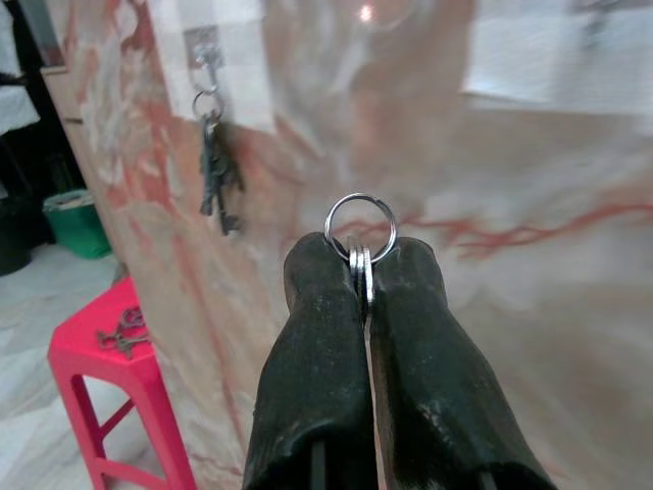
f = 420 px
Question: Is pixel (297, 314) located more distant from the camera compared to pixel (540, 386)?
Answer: no

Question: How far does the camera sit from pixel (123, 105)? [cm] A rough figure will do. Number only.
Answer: 35

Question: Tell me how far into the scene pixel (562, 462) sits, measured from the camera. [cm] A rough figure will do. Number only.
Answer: 23

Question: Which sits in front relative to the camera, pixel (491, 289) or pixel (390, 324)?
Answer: pixel (390, 324)

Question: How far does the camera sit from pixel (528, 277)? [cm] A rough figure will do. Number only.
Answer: 20

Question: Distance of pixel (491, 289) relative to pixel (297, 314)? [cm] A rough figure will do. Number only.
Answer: 17

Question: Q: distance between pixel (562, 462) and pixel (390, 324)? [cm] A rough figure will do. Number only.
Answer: 23

